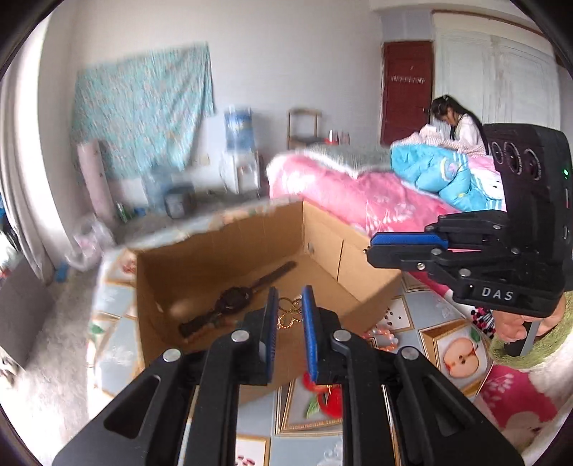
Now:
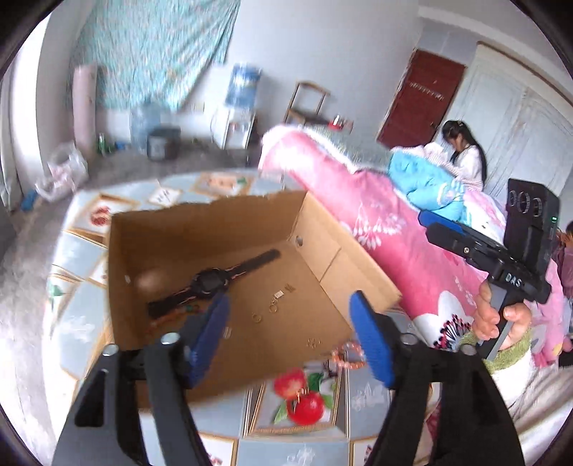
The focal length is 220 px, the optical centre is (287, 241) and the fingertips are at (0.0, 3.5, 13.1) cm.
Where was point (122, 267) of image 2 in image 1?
[152, 296]
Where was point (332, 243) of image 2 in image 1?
[336, 240]
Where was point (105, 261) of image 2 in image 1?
[135, 293]
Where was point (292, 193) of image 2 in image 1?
[290, 205]
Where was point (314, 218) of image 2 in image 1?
[318, 222]
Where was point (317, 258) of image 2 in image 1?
[329, 258]
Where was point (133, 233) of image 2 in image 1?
[157, 265]
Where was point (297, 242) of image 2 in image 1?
[309, 250]
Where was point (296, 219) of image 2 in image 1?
[303, 229]
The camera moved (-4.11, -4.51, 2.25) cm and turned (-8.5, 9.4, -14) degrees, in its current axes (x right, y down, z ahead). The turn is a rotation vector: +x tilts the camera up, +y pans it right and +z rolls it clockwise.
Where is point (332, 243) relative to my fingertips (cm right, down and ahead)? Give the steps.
Same point in image 1: (336, 240)
Lens distortion: small
Without the rotation = (336, 240) rotated by (8.5, -9.4, 14) degrees = (302, 215)
Shift in x = 302 − 332 = -30 px
Pixels from centre = 302 − 287 = 15 px
Depth = (focal length × move right − pixels from centre × move ahead) / shift = (220 × (-4.11) − 15 × 2.25) / (-30) = (-904.2 − 33.75) / (-30) = -937.95 / (-30) = 31.3 cm
Right of the camera = (x − centre x) × depth / focal length = (332 − 287) × 31.3 / 220 = 6.4 cm
Down from the camera = (y − centre y) × depth / focal length = (243 − 241) × 31.3 / 220 = 0.3 cm
Offset = (right, down, depth) − fingertips = (6.4, 0.3, 31.3) − (0.0, 3.5, 13.1) = (6.4, -3.2, 18.2) cm
Between the fingers? no
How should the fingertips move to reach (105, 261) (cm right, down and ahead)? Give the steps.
Same point in image 1: (135, 293)
Lens distortion: too large to triangulate
Estimated depth ≈ 15.6 cm
Right of the camera ≈ -17.2 cm
Down from the camera ≈ 1.9 cm
Offset = (right, down, depth) − fingertips = (-17.2, 1.9, 15.6) − (0.0, 3.5, 13.1) = (-17.2, -1.6, 2.5) cm
Between the fingers? no
